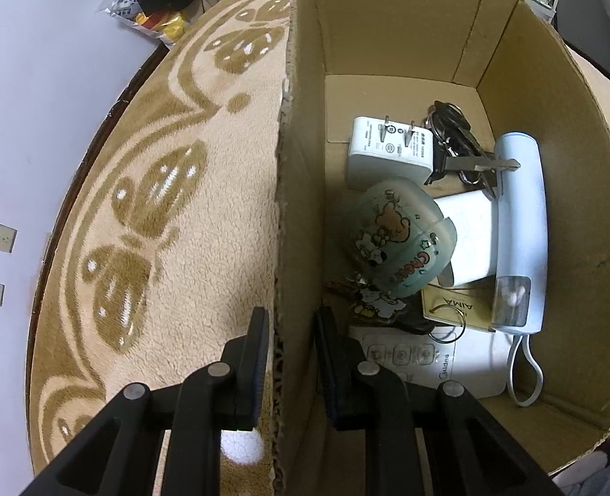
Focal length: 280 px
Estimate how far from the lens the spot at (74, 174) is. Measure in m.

0.74 meters

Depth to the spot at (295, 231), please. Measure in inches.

3 inches

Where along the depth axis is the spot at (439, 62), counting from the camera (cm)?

16 centimeters

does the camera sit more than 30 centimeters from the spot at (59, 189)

Yes

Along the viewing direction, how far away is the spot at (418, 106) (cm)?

18 centimeters

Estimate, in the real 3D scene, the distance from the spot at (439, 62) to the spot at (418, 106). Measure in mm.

45 millimeters

